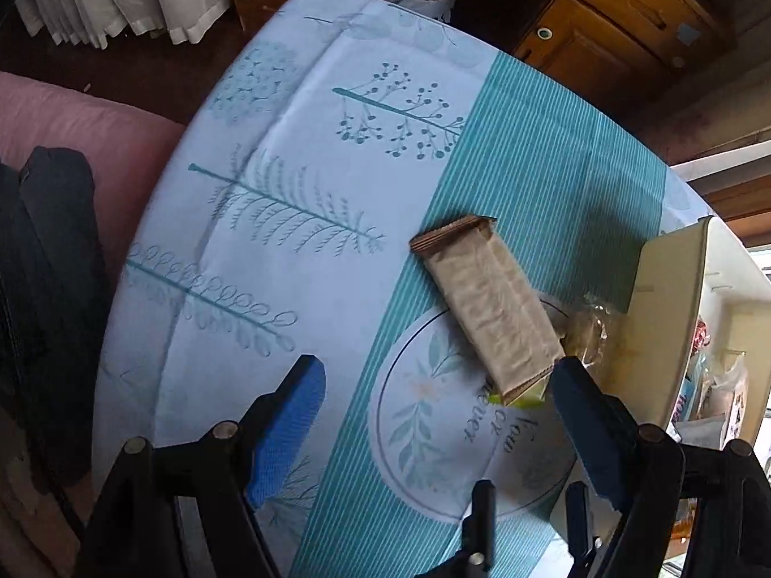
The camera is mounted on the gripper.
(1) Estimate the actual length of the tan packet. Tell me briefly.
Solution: Approximately 0.126 meters.
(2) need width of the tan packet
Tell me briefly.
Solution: Looks like 0.056 meters.
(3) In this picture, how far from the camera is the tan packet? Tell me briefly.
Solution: I'd say 0.232 meters.
